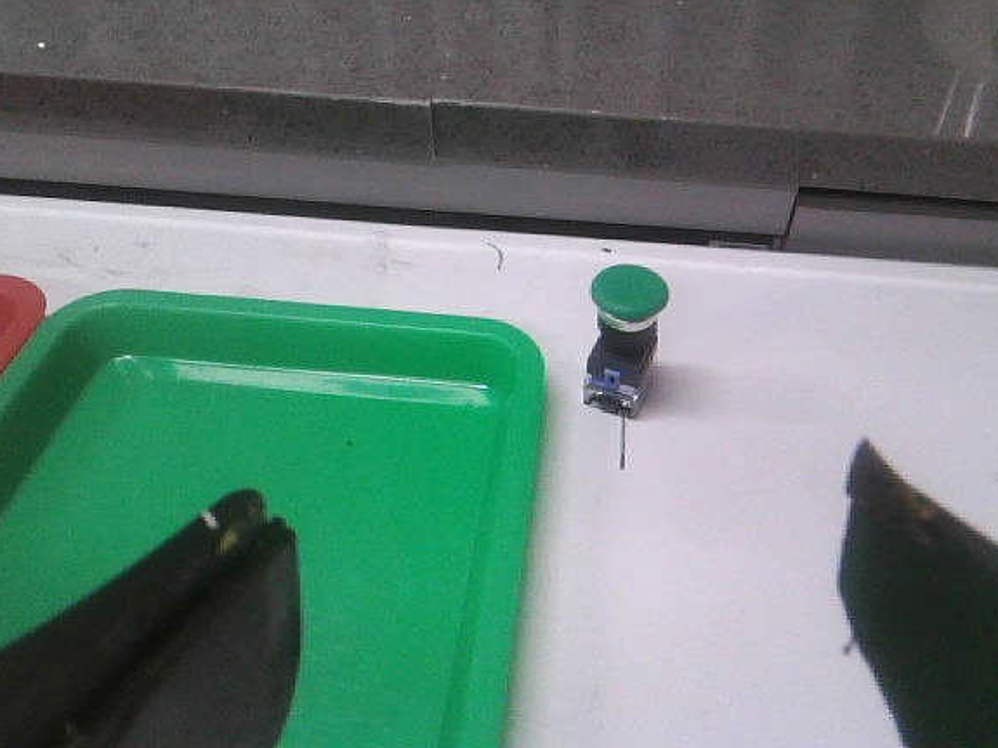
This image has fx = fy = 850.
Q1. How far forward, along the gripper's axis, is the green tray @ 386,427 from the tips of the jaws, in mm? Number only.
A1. 289

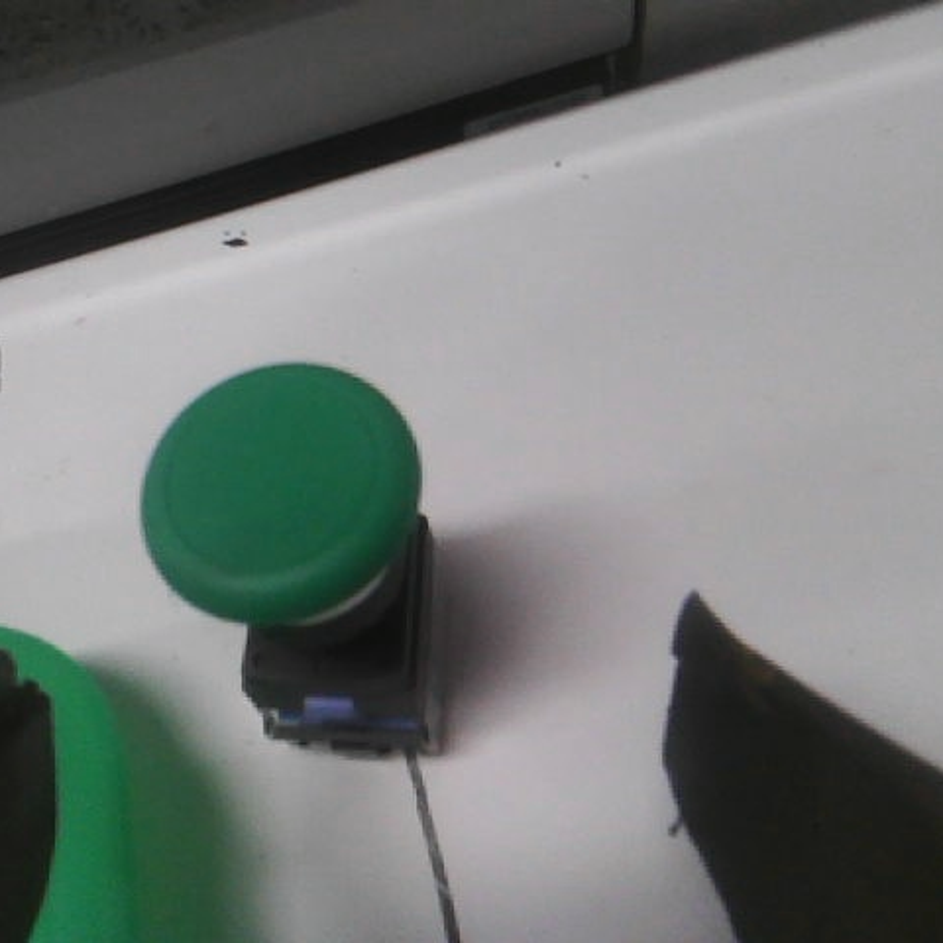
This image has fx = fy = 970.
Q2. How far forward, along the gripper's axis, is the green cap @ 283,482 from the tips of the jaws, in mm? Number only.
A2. 18

